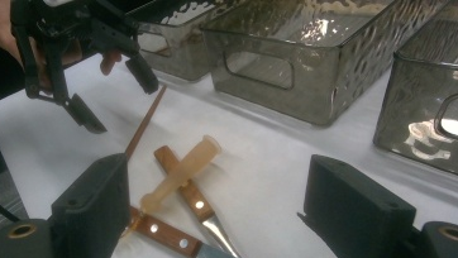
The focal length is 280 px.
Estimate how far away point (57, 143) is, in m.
0.336
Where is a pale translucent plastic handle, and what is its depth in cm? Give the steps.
Location: (206, 149)
Edges: (144, 211), (214, 141)
Span in pixels = √((214 − 144)² + (211 − 141)²) = 99 px
Physical span ≈ 8.2 cm
Distance from the camera = focal length × physical span / span in pixels = 280 × 8.2 / 99 = 23.2 cm
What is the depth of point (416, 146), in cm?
19.0
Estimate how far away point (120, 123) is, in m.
0.336
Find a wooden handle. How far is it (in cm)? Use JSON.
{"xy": [199, 205], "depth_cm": 20.3}
